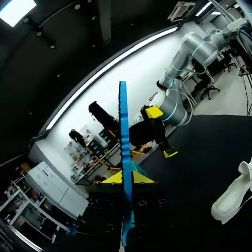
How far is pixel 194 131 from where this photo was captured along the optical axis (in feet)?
2.38

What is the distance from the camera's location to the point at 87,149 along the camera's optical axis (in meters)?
2.67

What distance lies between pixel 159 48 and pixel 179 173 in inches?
161.56

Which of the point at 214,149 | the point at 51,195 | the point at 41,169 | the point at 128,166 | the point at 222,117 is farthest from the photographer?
the point at 41,169

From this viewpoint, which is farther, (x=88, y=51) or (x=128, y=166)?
(x=88, y=51)

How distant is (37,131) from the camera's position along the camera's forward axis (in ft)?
8.93

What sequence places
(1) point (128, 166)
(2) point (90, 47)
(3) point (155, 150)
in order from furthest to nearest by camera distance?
(2) point (90, 47), (3) point (155, 150), (1) point (128, 166)

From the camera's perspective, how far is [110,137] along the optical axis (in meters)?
2.81

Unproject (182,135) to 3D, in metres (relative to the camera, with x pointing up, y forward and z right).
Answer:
(-0.078, 0.831, 0.460)

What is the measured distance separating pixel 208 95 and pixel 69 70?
3.96 metres

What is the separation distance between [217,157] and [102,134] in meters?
2.65

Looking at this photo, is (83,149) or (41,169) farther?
(83,149)

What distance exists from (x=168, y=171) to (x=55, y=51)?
2904 millimetres

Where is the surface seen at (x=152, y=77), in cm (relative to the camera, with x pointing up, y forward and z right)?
(152.4, 317.0, 80.1)

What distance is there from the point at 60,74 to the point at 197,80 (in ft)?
14.17

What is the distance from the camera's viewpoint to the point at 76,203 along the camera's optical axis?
2267mm

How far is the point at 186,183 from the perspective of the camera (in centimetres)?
43.7

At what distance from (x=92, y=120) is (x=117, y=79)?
1.42 m

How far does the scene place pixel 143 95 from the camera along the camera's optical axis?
319.1 cm

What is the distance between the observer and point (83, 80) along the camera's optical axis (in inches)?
106.11

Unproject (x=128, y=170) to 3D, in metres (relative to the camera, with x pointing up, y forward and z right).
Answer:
(-0.035, 0.083, 0.002)

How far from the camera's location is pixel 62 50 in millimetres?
1831

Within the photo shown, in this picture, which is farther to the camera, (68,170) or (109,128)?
(68,170)
